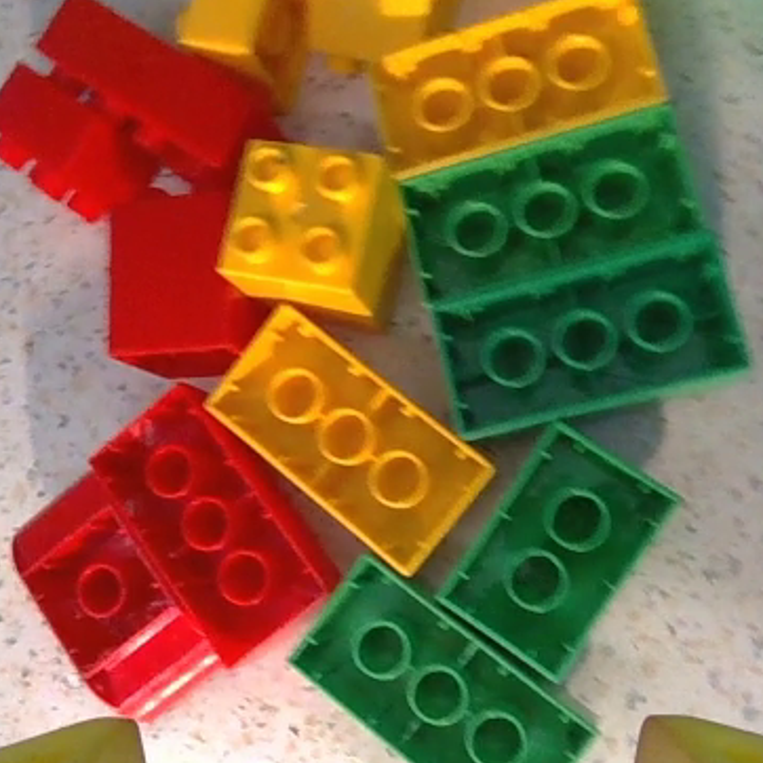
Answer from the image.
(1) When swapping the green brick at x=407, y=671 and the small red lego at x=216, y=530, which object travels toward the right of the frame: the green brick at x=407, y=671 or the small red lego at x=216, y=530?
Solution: The small red lego
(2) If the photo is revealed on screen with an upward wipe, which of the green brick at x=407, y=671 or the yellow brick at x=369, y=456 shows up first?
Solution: The green brick
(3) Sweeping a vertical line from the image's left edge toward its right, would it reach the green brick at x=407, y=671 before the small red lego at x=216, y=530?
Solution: No
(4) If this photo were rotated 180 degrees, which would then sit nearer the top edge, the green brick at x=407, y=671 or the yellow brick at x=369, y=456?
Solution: The green brick
